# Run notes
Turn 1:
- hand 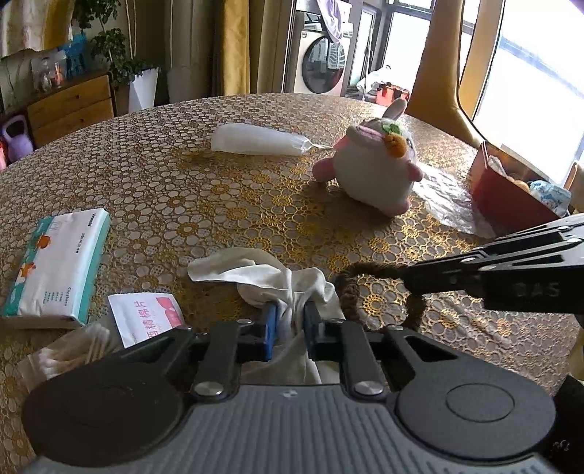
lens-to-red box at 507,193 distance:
11 inches
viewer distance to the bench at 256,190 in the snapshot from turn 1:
11 inches
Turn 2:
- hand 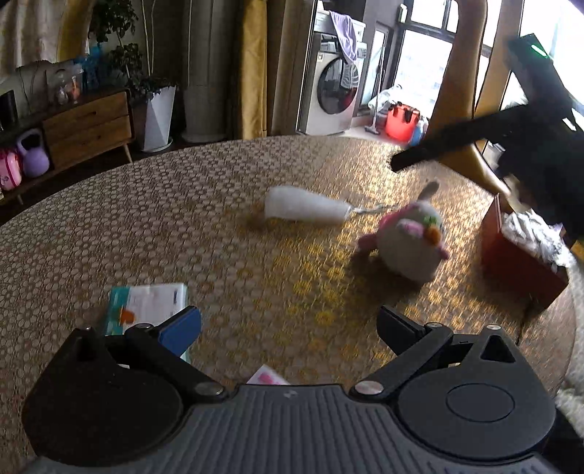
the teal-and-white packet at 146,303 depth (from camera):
9 inches
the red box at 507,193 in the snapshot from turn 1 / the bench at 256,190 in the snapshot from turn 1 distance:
13 inches
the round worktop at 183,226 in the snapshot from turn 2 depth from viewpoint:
14 inches
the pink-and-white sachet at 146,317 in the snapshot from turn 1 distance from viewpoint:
6 inches
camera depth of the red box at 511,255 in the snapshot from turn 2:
13 inches
